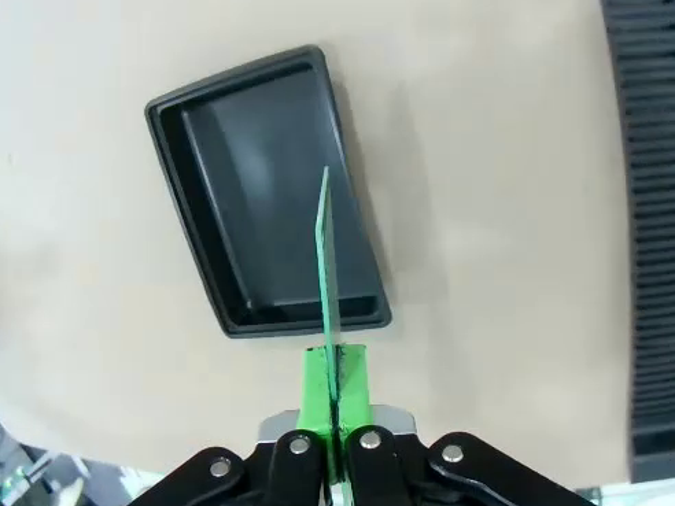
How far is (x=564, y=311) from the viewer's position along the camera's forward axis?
1.052ft

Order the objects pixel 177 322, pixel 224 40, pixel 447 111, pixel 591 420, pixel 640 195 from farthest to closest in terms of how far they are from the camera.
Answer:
pixel 177 322
pixel 591 420
pixel 224 40
pixel 447 111
pixel 640 195

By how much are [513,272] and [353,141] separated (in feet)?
0.46

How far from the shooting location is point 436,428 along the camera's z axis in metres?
0.39

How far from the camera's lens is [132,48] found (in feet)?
1.12

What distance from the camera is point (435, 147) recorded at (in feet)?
1.00

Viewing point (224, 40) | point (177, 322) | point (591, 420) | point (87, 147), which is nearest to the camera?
point (224, 40)

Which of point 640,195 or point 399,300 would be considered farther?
point 399,300

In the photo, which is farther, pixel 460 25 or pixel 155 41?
pixel 155 41

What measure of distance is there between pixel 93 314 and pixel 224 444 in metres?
0.19

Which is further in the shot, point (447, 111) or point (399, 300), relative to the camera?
point (399, 300)

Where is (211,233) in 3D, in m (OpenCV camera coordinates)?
(-0.095, -0.014, 0.367)

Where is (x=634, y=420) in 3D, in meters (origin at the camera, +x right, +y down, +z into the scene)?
(0.222, 0.127, 0.312)

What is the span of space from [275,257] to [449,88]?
176mm

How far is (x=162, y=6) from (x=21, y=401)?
1.946 feet

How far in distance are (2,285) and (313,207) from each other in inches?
17.10

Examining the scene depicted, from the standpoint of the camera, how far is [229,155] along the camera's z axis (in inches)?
13.77

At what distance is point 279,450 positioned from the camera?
0.10m

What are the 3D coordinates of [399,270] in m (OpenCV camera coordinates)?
(0.044, 0.013, 0.347)

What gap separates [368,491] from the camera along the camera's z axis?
0.287ft

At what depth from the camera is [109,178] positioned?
0.40m

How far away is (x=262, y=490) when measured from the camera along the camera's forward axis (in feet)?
0.31

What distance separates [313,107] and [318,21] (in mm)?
58
